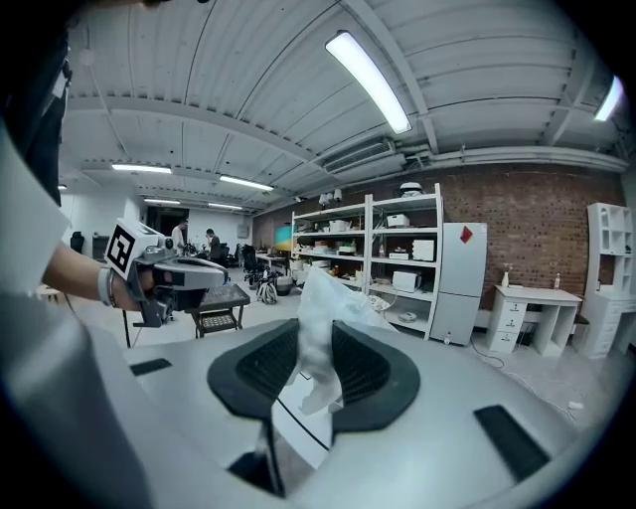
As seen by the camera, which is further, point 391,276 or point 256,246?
point 256,246

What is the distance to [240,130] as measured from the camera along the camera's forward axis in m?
1.596

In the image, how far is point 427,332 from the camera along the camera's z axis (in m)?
1.535

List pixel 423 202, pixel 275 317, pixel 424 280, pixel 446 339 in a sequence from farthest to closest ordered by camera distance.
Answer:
pixel 275 317 → pixel 424 280 → pixel 423 202 → pixel 446 339

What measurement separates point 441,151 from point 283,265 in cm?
486.9

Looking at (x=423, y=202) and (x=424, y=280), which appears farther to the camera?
(x=424, y=280)

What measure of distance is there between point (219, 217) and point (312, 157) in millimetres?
5476

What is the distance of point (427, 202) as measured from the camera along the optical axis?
172.7cm

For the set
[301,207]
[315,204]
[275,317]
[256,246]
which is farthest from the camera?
[256,246]

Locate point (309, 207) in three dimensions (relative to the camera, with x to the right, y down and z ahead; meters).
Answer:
(-0.238, -1.221, 4.129)

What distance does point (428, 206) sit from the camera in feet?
6.336

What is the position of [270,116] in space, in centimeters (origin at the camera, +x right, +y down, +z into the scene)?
(-63.0, -178.8, 156.3)

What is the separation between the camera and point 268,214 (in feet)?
19.620

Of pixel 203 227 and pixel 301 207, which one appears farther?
pixel 203 227

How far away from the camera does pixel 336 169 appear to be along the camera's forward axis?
2523 millimetres

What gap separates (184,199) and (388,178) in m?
6.674

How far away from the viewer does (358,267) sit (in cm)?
290.1

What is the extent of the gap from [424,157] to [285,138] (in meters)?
2.211

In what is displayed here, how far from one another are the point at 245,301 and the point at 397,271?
1.902m

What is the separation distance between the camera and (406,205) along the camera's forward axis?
6.539 feet

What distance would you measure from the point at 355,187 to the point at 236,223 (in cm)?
563.3

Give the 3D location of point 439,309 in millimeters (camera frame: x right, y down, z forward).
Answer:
(1527, 742, 1508)

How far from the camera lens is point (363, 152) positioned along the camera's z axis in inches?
80.97
